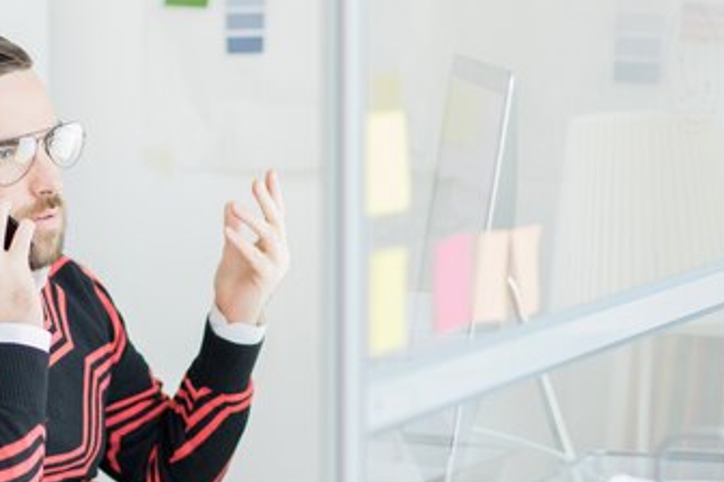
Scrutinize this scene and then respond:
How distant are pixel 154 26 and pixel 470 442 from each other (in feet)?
6.97

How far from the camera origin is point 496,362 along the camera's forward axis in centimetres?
153

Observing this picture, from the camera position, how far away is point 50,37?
3648mm

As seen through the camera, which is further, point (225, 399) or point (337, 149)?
point (225, 399)

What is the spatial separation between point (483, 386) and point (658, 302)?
0.46 metres

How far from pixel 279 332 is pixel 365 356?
7.19 feet

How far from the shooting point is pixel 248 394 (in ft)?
7.82

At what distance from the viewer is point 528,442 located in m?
1.65

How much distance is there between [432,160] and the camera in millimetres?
1478

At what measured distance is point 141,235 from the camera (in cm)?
362

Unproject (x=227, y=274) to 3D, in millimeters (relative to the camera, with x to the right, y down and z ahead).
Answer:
(-154, 38, 2327)

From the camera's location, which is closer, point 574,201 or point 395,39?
point 395,39

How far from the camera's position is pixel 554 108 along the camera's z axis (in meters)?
1.74

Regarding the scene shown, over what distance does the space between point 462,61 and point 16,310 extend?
2.21 ft

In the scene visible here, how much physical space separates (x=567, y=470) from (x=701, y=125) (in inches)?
23.9

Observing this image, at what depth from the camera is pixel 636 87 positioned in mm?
1916

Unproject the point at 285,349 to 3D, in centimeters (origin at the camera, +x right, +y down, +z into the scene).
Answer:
(-13, 19, 351)

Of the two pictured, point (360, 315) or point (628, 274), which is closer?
point (360, 315)

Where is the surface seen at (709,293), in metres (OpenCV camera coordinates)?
(0.36, 0.05, 2.10)

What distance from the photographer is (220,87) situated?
11.6 feet

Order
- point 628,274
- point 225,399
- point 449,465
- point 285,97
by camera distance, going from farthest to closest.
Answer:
point 285,97 > point 225,399 > point 628,274 > point 449,465

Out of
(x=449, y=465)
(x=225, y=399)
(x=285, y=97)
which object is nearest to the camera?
(x=449, y=465)

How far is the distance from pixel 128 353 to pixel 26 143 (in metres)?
0.34
